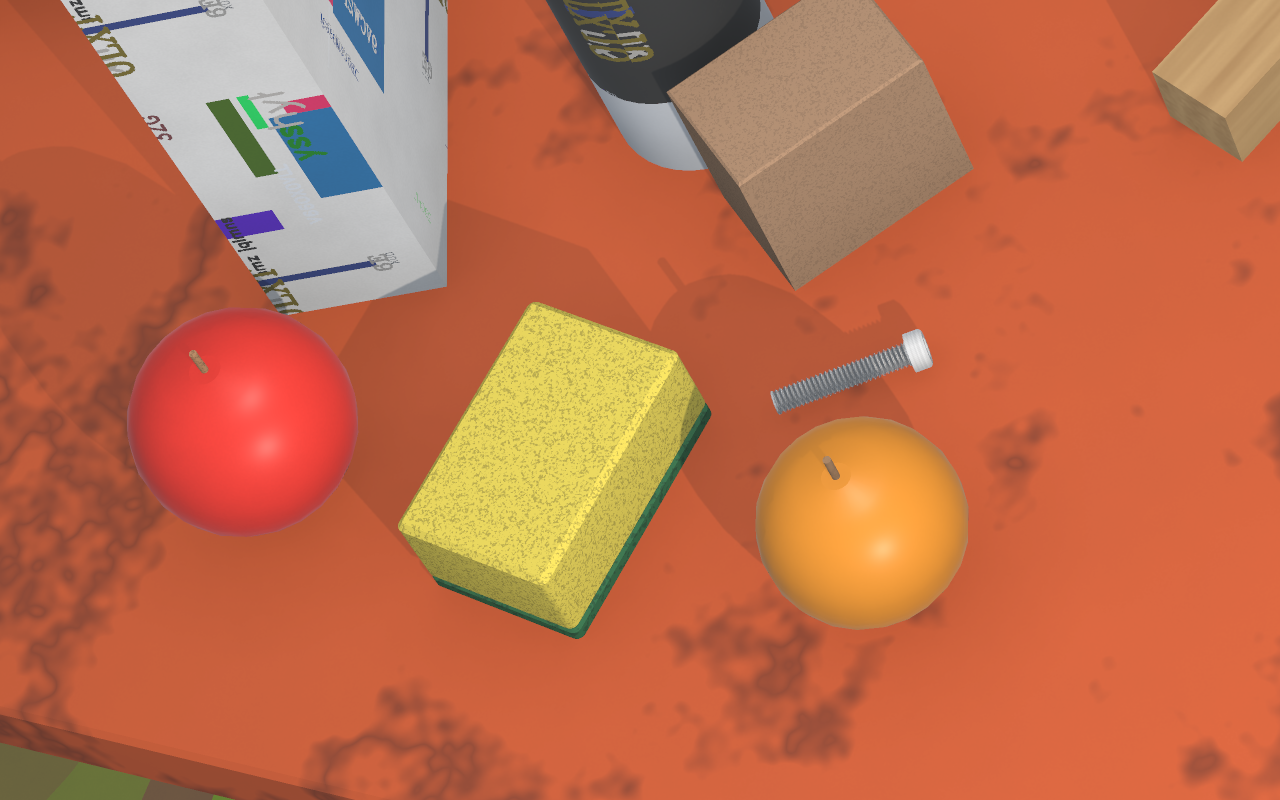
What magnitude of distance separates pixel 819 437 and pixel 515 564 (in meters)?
0.102

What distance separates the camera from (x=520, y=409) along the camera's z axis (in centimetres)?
168.0

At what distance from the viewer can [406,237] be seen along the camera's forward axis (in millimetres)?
1733

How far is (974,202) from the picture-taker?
5.628 ft

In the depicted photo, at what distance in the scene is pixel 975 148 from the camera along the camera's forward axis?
172.5 cm

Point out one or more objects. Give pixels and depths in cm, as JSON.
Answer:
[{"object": "box", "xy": [821, 131], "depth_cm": 166.8}]

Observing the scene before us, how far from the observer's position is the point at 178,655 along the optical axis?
1721mm

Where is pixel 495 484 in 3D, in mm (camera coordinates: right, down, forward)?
(-44, 26, 1670)

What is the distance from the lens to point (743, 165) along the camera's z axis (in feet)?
5.475

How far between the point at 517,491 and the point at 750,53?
153mm

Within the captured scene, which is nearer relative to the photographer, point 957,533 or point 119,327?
point 957,533

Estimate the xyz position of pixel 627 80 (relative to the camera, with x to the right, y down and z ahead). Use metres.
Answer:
(-0.004, -0.099, 1.711)

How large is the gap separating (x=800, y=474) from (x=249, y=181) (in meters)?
0.208

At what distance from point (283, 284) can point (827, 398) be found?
0.184 m

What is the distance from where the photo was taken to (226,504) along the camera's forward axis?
169.1 cm

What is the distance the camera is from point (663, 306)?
1731mm

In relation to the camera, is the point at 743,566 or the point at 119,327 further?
the point at 119,327
